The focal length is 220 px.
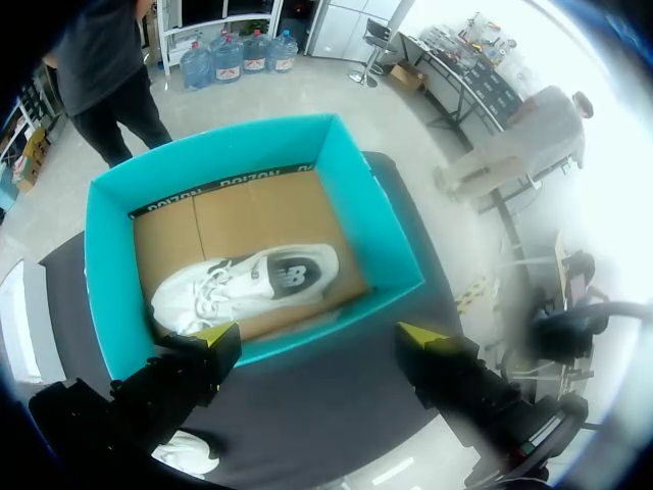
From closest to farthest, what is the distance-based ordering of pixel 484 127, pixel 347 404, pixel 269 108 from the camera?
pixel 347 404
pixel 269 108
pixel 484 127

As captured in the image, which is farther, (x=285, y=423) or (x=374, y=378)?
(x=374, y=378)

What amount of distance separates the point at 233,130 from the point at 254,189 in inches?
5.70

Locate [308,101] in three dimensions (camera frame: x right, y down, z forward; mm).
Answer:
(-101, -1309, 1616)

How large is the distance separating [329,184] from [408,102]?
2564mm

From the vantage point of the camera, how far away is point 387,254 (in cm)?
30.8

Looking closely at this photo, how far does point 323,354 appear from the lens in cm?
34.1

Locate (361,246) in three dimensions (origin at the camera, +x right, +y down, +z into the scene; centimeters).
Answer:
(7.2, -0.1, 36.6)

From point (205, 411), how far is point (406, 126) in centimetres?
248.7

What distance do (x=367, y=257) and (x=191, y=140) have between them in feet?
1.09

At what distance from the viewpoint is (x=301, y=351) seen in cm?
33.3

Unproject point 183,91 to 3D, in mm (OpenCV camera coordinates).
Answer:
(-1315, -1501, 1342)

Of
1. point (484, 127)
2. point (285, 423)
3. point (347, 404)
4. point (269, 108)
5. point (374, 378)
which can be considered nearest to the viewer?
point (285, 423)

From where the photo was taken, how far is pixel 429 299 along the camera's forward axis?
1.395 ft

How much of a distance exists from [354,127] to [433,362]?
192.5 cm

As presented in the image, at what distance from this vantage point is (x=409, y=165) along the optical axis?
65.72 inches

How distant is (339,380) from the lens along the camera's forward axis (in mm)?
333

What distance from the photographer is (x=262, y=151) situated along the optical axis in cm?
32.3

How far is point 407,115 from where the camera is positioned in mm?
1928

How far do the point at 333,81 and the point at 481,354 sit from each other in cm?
307.6

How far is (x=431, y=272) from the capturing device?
0.45m

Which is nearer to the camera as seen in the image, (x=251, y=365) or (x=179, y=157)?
(x=179, y=157)

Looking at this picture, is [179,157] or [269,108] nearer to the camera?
[179,157]
